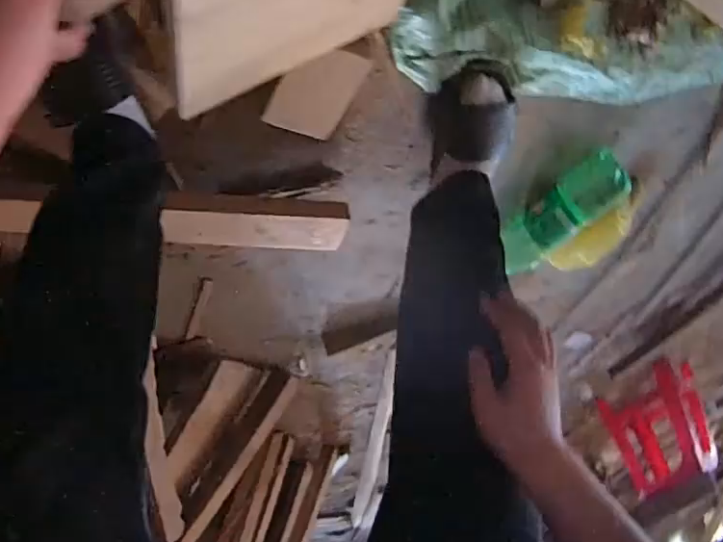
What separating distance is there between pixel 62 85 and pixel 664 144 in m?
0.945

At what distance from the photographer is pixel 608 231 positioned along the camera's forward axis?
1094mm

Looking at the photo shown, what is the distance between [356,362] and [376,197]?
0.588 m

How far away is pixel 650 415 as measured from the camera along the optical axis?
7.134ft

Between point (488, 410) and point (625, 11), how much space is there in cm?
55.1

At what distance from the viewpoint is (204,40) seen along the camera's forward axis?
44.2 cm

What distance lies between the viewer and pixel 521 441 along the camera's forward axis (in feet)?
1.593

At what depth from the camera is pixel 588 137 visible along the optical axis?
969 millimetres

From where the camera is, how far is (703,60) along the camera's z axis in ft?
2.641

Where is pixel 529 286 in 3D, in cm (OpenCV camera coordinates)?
(38.0, 4.4, 130.5)

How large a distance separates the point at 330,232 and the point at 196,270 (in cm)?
27.5

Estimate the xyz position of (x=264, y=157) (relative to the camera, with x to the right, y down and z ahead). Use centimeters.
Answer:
(-13.1, -15.4, 78.5)

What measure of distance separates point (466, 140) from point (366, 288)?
1.420ft

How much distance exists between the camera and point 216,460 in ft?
4.029

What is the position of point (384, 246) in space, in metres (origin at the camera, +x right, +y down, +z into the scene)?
(0.041, -0.042, 1.055)

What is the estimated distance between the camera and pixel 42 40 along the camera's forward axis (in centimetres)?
29.4

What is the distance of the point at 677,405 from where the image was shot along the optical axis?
2006 mm
